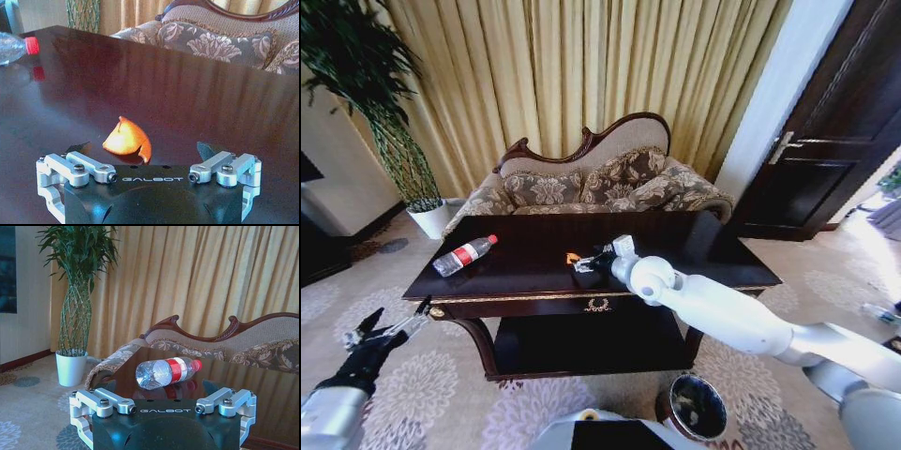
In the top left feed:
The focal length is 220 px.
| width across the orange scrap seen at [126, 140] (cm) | 5 |
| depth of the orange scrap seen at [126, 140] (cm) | 23 |
